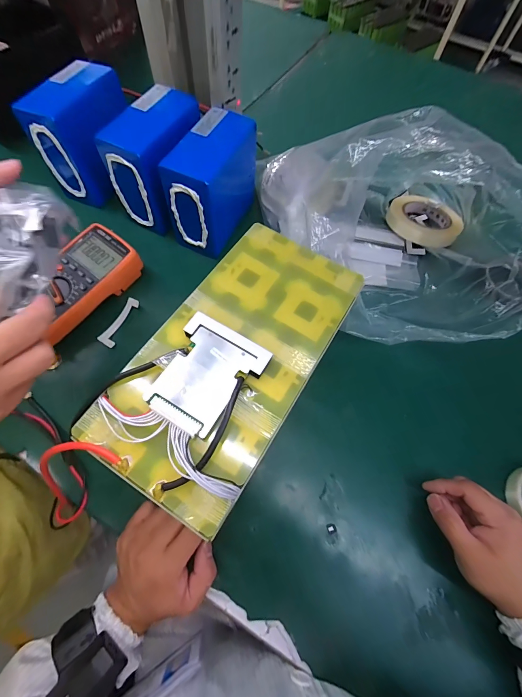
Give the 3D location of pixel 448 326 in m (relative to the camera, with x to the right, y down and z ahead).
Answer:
(0.252, -0.030, 0.406)

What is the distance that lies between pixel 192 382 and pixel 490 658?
0.404 m

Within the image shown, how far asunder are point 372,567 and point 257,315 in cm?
31.1

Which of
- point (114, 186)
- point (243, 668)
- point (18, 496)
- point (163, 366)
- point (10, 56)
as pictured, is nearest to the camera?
point (163, 366)

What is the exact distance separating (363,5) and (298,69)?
140.2cm

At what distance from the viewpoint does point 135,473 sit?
233 mm

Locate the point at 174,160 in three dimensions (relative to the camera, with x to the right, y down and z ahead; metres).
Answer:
(-0.109, -0.237, 0.381)

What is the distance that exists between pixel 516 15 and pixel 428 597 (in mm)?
2177

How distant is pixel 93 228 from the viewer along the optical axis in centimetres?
43.7

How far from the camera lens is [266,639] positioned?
1.012ft

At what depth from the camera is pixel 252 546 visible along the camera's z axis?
340mm

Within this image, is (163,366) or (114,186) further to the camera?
(114,186)

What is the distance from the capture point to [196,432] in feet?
0.782

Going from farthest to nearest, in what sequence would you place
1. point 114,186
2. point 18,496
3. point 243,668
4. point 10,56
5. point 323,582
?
point 10,56 > point 114,186 > point 18,496 > point 323,582 > point 243,668

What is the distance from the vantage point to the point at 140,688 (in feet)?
0.924

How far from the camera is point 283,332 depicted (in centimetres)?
29.0

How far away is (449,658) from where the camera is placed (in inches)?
11.89

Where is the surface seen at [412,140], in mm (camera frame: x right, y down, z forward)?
(133, -183, 266)

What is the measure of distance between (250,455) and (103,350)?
0.284 m

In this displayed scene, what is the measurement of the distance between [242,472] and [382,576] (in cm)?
23.9

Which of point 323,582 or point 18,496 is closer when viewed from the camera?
point 323,582

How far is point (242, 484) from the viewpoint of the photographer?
0.235 metres
